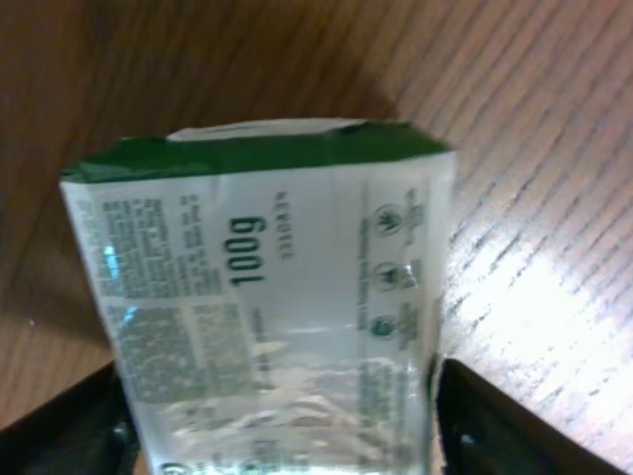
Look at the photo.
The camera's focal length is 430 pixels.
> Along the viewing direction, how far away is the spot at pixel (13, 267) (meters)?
It's about 0.090 meters away.
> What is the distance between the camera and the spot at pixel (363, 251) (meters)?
Its depth is about 0.064 meters.
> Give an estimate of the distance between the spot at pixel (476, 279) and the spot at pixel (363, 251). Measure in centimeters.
Close to 4.0 centimeters.
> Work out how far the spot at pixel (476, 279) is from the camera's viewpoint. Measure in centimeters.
It's 9.3 centimeters away.
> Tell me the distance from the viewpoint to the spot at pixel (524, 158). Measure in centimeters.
Roughly 8.3 centimeters.
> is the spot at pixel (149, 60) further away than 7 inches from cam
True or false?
False.
